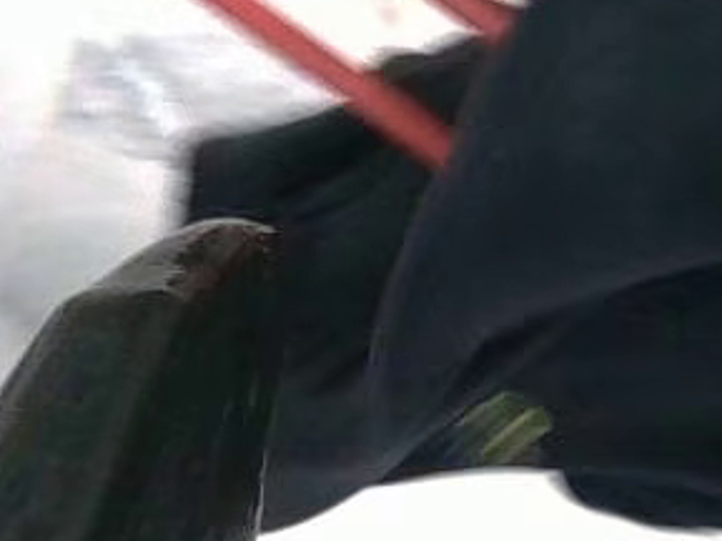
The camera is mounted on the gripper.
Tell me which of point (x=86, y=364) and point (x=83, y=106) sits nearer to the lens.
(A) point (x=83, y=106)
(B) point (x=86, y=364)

(B) point (x=86, y=364)

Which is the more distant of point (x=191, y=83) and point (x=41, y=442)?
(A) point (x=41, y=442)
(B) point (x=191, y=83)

(B) point (x=191, y=83)

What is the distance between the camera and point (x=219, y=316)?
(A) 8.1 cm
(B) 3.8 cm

(A) 8.1 cm

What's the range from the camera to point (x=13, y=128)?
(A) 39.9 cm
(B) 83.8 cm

(B) 83.8 cm

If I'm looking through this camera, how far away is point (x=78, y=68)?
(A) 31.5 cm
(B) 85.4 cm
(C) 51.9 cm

(B) 85.4 cm

